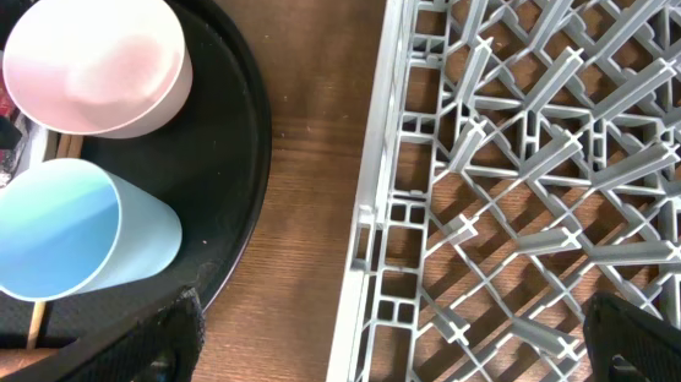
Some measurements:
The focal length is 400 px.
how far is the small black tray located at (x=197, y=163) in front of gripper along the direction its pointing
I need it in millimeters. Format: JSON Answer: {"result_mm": 211}
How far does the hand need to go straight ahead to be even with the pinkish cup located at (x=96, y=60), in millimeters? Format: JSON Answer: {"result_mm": 256}
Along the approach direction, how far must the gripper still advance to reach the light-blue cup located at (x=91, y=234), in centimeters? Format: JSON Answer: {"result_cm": 15.2}
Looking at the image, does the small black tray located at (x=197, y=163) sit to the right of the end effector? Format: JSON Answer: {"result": false}
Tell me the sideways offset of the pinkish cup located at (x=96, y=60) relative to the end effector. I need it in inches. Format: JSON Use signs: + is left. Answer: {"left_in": 9.5}
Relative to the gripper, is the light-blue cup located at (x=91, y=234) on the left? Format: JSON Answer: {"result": true}
